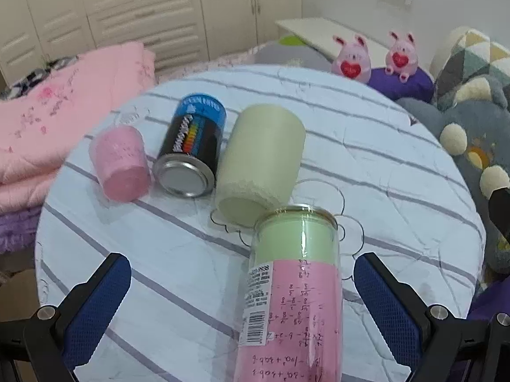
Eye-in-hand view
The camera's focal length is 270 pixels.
Length of the pale green cup (longest side)? Round it.
Answer: 0.12 metres
How wide is the pale green cup where the fingers would close on it? Round it.
Answer: 0.07 metres
Work out how far the striped table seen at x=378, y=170 is from the camera's viewpoint. Round it.
Answer: 0.29 metres
What's the z-distance of the pale green cup from the camera? Round it.
Answer: 0.23 metres
